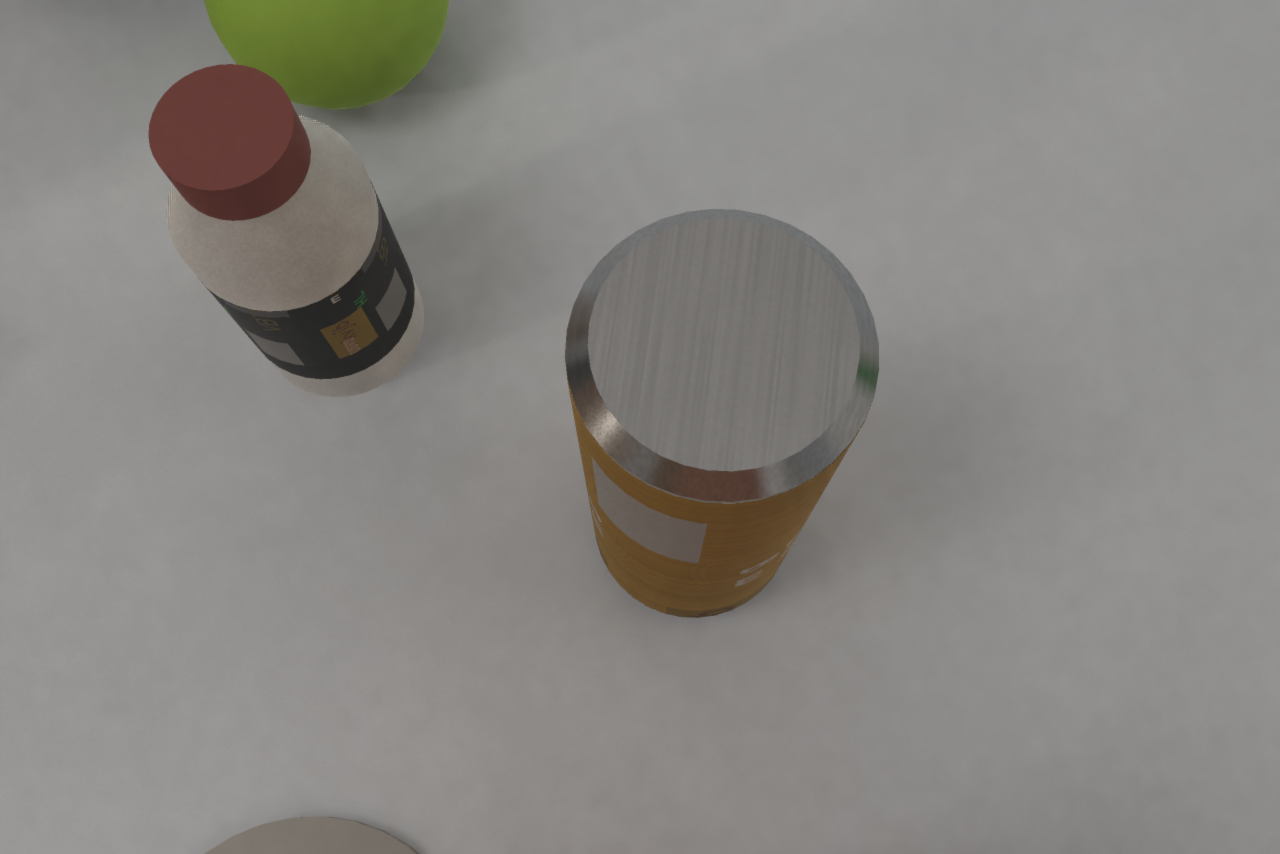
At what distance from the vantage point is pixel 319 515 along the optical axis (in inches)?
12.61

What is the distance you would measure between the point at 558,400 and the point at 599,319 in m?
0.139

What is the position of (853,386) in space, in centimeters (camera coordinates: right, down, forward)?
(3.5, -0.7, 18.9)

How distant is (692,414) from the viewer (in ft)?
0.616

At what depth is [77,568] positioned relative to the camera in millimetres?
316

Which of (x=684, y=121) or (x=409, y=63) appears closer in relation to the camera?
(x=409, y=63)

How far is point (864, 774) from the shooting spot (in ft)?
0.981

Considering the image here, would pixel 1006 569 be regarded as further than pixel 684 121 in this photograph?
No

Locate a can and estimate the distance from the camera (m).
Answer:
[714, 400], 0.189 m

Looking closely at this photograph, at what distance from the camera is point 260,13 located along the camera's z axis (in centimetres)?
30.8

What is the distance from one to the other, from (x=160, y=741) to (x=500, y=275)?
15.7 cm

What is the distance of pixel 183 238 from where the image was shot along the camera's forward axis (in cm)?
26.1

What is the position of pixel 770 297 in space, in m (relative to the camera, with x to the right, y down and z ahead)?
(0.022, -0.022, 0.194)

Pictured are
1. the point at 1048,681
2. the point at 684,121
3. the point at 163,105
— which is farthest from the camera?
the point at 684,121

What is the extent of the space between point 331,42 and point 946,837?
26.3cm

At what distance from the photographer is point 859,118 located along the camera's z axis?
0.358 meters

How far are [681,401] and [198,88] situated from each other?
13.1 cm

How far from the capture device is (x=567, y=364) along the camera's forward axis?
19.4cm
